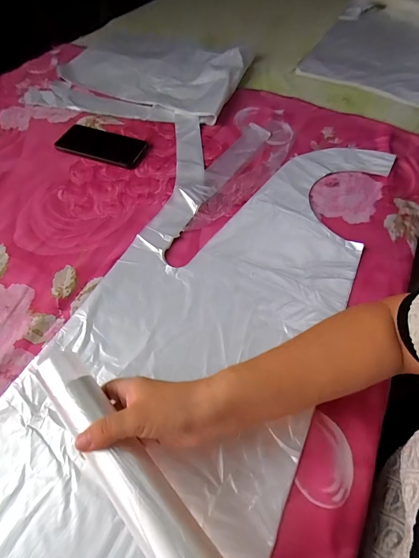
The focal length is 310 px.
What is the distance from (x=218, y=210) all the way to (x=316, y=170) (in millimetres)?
198

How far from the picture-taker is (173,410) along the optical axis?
0.252 m

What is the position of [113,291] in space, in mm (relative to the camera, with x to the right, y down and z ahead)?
(-126, 17, 409)

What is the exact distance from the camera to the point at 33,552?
26.6cm

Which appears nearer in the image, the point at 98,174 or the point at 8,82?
the point at 98,174

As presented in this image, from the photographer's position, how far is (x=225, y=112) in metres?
0.639

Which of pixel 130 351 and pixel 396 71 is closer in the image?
pixel 130 351

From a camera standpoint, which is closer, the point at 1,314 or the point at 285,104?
the point at 1,314

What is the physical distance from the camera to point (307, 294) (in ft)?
1.359

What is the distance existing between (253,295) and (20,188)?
422 millimetres

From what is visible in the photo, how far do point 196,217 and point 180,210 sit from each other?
27mm

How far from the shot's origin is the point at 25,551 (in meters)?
0.266

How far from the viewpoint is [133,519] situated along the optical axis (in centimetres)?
22.5

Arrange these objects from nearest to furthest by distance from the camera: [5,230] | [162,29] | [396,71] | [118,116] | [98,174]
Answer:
[5,230] → [98,174] → [118,116] → [396,71] → [162,29]

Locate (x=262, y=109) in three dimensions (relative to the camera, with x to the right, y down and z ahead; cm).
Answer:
(11.0, -35.4, 64.9)

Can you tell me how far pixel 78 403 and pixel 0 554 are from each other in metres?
0.142

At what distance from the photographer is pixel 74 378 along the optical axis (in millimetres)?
286

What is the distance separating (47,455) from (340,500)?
0.285 meters

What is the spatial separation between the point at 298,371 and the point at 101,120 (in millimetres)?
604

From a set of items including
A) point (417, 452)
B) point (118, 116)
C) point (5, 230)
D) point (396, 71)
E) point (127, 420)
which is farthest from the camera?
point (396, 71)

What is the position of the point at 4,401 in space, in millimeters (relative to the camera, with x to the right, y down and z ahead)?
(-218, 130, 331)

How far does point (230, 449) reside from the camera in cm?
31.5

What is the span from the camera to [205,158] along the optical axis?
0.569 meters
